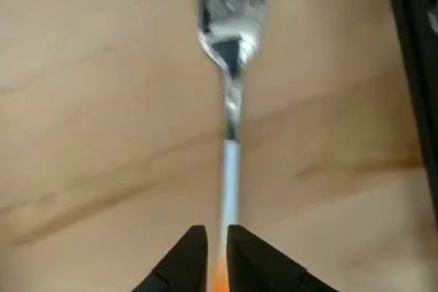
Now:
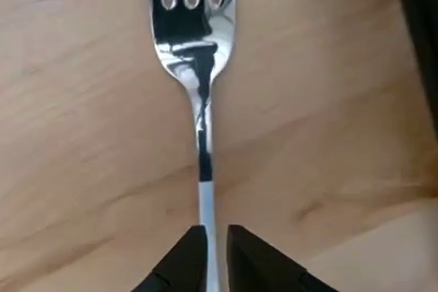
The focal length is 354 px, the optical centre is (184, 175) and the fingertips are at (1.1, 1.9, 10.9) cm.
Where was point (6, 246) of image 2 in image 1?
[74, 186]
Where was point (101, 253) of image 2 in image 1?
[148, 195]
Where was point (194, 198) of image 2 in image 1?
[221, 156]
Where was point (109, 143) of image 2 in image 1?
[160, 108]
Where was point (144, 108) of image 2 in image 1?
[189, 82]
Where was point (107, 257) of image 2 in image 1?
[152, 199]
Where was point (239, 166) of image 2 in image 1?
[259, 133]
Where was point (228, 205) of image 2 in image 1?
[248, 163]
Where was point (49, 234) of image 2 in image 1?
[109, 177]
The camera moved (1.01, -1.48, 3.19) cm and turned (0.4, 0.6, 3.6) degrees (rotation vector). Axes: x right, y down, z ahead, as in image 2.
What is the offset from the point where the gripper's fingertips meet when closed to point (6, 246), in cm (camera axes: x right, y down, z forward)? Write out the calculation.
In image 1: (74, 186)
Lens distortion: small
Corrected for the turn = (74, 186) rotated by (-0.4, -0.6, -3.6) degrees = (71, 196)
Parallax in x = 71 - 6 = 65 px
Pixels from centre = 71 - 184 = -113 px
Depth = (focal length * move right - pixels from centre * move ahead) / parallax = (354 * 1.01 - (-113) * 3.19) / 65 = (357.54 - (-360.47)) / 65 = 718.01 / 65 = 11.0 cm
Right of the camera = (x - centre x) * depth / focal length = (6 - 184) * 11.0 / 354 = -5.5 cm
Down from the camera = (y - centre y) * depth / focal length = (246 - 175) * 11.0 / 354 = 2.2 cm
Offset = (right, down, depth) - fingertips = (-5.5, 2.2, 11.0) - (1.1, 1.9, 10.9) = (-6.6, 0.3, 0.1) cm
If I closed now, would that point be between the fingertips? no
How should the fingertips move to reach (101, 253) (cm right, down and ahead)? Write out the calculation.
In image 1: (148, 195)
Lens distortion: small
Corrected for the turn = (148, 195) rotated by (-0.4, -0.6, -3.6) degrees = (146, 200)
Parallax in y = 200 - 253 = -53 px
Pixels from centre = 200 - 175 = 25 px
Depth = (focal length * move down - pixels from centre * move ahead) / parallax = (354 * (-1.48) - 25 * 3.19) / (-53) = (-523.92 - 79.75) / (-53) = -603.67 / (-53) = 11.4 cm
Right of the camera = (x - centre x) * depth / focal length = (101 - 184) * 11.4 / 354 = -2.7 cm
Down from the camera = (y - centre y) * depth / focal length = (253 - 175) * 11.4 / 354 = 2.5 cm
Offset = (right, down, depth) - fingertips = (-2.7, 2.5, 11.4) - (1.1, 1.9, 10.9) = (-3.8, 0.6, 0.5) cm
If I closed now, would that point be between the fingertips? maybe
